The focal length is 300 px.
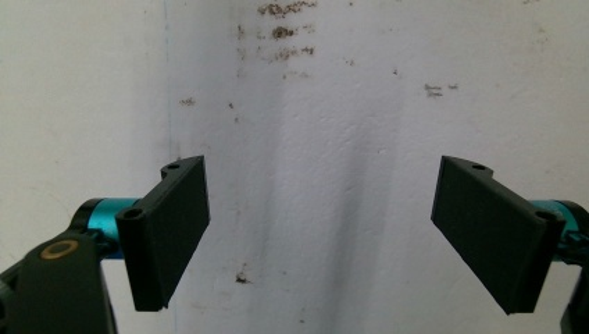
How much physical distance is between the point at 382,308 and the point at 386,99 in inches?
4.55

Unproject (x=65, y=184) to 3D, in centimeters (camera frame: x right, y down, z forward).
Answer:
(-13.2, 1.1, 17.3)

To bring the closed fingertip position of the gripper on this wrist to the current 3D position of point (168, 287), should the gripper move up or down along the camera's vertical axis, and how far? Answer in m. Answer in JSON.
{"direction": "down", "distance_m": 0.023}

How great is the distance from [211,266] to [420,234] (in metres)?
0.118

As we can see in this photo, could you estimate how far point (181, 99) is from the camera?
161mm

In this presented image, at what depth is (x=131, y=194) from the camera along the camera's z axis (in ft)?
0.560

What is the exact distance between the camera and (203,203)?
10.6 cm

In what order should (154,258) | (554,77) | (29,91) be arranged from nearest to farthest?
(154,258) → (554,77) → (29,91)

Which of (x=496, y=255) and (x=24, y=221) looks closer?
(x=496, y=255)

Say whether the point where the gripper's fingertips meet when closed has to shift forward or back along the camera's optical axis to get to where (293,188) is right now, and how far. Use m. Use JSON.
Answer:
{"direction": "forward", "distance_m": 0.051}

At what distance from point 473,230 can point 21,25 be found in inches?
9.15

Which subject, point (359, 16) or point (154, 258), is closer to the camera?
point (154, 258)

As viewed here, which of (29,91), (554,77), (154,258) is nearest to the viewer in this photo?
(154,258)

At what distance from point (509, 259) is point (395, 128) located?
0.301 ft

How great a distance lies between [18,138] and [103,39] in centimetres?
7.7

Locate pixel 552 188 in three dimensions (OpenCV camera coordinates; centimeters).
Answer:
(13.2, 1.1, 15.2)

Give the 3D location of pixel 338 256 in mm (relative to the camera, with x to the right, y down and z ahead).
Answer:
(25, 50, 167)

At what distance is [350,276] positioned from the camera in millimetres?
168

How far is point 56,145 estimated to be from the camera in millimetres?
170

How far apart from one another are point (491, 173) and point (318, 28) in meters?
0.104

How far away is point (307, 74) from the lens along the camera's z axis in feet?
0.505

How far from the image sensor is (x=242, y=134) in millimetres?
161

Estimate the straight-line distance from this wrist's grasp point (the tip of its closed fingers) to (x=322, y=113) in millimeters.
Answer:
56

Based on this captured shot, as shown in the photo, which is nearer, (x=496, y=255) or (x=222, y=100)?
(x=496, y=255)

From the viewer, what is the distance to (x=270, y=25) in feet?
0.498

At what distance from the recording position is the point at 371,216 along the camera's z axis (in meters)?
0.162

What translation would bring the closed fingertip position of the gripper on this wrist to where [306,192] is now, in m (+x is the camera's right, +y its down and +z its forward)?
(-0.004, 0.008, 0.050)
